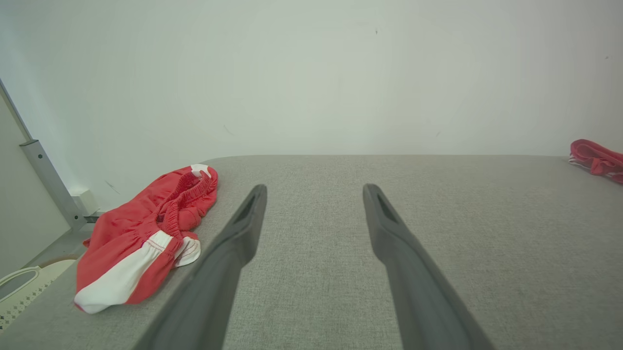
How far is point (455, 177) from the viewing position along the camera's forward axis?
1.254 ft

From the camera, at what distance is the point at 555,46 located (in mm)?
523

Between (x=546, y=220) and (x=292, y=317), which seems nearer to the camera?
(x=292, y=317)

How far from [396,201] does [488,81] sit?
49.6cm

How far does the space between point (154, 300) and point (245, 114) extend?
1.726 feet

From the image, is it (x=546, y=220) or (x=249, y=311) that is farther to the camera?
(x=546, y=220)

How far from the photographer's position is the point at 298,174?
16.27 inches

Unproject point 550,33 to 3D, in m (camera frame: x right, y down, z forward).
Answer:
(0.560, -0.358, 0.513)

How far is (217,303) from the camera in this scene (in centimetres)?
6.4

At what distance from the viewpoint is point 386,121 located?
2.067 ft

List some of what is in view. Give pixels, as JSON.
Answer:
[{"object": "grey metal post", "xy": [46, 180]}]

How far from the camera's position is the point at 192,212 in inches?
11.61

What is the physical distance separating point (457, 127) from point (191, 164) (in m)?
0.78

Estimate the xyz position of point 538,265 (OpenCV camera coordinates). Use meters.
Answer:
(0.231, 0.083, 0.228)

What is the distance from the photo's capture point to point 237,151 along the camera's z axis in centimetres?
69.4

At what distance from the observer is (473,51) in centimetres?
54.5

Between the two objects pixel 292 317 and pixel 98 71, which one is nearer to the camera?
pixel 292 317

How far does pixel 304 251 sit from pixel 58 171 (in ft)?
3.31
